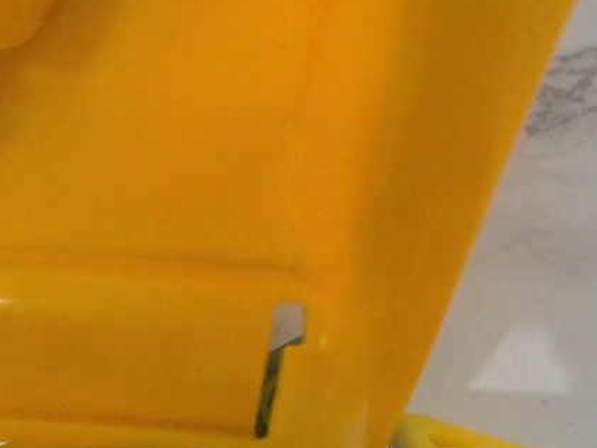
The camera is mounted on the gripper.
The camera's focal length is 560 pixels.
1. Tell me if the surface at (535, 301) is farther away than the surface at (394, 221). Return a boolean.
True
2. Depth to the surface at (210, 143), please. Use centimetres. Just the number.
10.4
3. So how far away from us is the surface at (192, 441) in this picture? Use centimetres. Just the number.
6.5
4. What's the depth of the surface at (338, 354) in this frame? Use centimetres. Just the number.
6.4
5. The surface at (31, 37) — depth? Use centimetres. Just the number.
10.3
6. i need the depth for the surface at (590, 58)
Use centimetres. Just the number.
12.1
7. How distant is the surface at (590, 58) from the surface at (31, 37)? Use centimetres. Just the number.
11.5
